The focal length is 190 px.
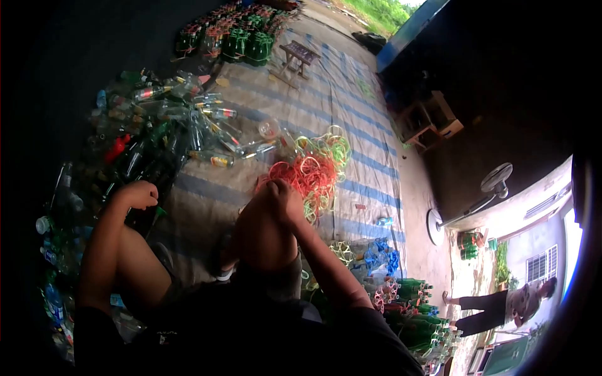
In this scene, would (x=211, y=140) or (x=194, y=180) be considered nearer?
(x=194, y=180)

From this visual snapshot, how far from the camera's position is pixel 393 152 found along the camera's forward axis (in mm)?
1721

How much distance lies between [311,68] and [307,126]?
0.879 m

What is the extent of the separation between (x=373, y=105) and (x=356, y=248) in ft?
5.441

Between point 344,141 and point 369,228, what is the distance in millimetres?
676

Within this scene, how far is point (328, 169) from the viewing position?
1.132 m

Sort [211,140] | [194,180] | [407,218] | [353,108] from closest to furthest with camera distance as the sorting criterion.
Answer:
[194,180] < [211,140] < [407,218] < [353,108]

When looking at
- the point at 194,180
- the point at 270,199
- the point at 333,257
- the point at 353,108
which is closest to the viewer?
the point at 333,257

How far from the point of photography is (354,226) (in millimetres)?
1168

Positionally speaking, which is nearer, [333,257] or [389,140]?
[333,257]

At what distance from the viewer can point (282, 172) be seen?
42.25 inches

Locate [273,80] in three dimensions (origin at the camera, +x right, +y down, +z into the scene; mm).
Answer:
(-156, -815, 1431)

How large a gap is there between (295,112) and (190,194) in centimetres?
94.2

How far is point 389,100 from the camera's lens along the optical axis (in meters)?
2.240

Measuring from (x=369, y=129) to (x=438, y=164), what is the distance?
0.993 m

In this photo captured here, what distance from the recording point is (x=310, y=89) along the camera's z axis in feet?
5.182

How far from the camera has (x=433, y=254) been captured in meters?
1.438

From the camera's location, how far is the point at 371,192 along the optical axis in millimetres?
1350

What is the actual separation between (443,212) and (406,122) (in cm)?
119.0

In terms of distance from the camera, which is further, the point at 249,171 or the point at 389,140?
the point at 389,140

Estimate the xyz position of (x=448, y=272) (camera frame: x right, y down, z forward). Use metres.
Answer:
(1.779, 1.051, 1.462)

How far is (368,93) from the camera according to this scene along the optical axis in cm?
202.4

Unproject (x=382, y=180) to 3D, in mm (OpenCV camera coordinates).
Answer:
(731, 4, 1464)
